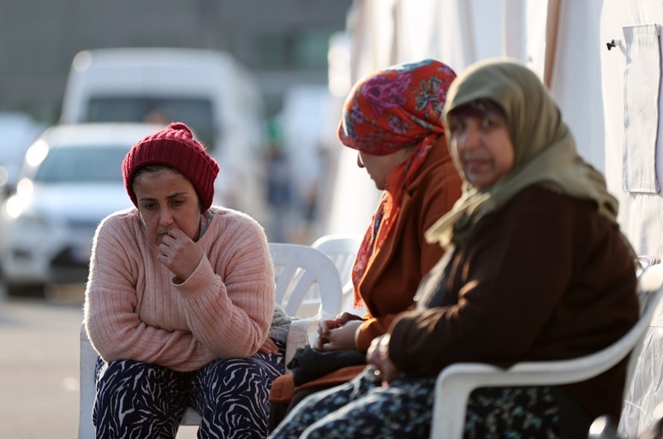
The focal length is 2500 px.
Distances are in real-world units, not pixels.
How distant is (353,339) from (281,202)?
34951mm

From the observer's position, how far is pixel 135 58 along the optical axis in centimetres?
3141

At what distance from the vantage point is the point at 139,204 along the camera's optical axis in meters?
7.51

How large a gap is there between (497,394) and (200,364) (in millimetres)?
2132

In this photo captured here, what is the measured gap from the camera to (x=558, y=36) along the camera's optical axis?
1050cm

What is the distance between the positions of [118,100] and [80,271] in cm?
677

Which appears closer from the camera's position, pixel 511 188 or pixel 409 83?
pixel 511 188

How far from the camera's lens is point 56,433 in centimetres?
1184

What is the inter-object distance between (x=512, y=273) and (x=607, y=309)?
1.12 ft

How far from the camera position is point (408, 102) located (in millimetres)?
6668

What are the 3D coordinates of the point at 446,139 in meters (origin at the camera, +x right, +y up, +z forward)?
(0.31, 0.22, 6.77)

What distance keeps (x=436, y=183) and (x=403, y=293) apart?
306mm

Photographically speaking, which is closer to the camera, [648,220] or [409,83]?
[409,83]

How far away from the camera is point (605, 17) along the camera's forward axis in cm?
938

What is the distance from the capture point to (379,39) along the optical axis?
75.1 ft

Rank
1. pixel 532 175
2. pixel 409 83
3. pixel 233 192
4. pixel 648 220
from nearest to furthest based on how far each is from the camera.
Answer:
pixel 532 175
pixel 409 83
pixel 648 220
pixel 233 192

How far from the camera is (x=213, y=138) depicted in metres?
29.3

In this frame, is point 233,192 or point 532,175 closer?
point 532,175

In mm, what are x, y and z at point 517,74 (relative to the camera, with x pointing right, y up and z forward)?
(406, 317, 5437)

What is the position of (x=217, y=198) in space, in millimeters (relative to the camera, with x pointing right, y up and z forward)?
(-1123, 202, 24531)

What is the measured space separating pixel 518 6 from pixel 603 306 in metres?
6.27

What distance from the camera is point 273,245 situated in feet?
31.7

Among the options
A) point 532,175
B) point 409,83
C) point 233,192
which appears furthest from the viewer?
point 233,192
